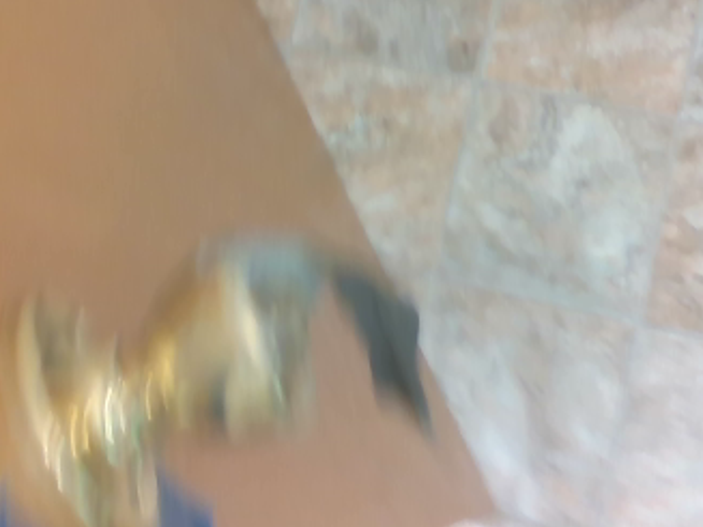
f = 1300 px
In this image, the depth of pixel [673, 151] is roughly 1.3 metres.
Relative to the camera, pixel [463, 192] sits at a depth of 1.3 metres.
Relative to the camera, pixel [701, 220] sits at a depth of 1.3 metres.
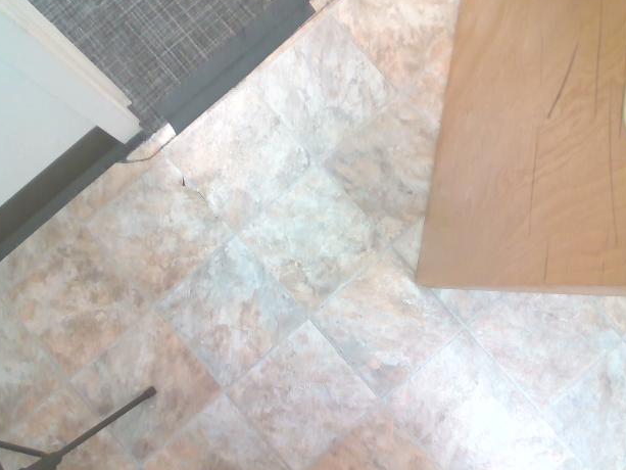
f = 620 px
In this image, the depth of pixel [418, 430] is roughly 1.1 metres.
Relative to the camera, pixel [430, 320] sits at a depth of 1.1 metres.
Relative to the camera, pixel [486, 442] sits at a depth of 1.1 metres.
